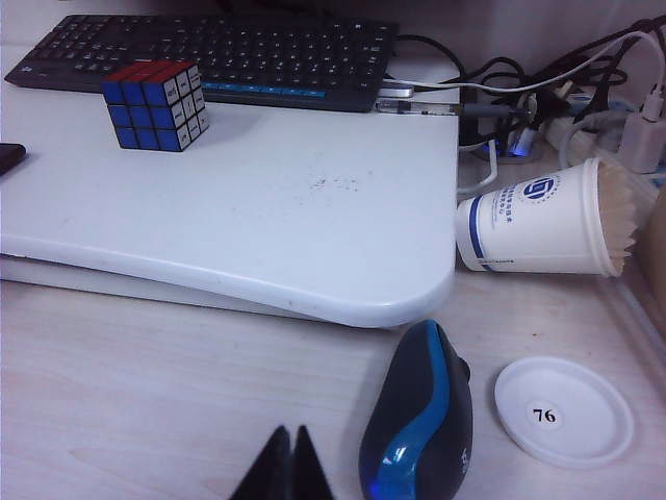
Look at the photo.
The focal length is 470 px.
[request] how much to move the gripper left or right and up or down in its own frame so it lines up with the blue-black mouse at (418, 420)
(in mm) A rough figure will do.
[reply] 40 millimeters right, 78 millimeters down
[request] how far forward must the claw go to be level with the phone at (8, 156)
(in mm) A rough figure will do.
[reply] 297 millimeters
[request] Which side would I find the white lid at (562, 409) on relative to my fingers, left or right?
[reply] Right
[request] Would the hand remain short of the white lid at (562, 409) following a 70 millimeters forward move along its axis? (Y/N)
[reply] Y
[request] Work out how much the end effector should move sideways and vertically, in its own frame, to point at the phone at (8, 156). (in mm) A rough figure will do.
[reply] 263 millimeters left, 55 millimeters down
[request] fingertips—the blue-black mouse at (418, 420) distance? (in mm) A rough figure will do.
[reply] 110 millimeters
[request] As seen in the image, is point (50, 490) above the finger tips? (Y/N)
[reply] N
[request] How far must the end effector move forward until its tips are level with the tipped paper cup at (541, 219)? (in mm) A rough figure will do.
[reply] 201 millimeters
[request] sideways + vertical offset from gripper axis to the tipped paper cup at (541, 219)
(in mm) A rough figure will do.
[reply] 130 millimeters right, 56 millimeters down
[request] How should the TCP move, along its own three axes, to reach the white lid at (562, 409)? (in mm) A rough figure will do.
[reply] 128 millimeters right, 129 millimeters down, 116 millimeters forward
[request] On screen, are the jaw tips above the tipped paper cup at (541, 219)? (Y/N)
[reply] N
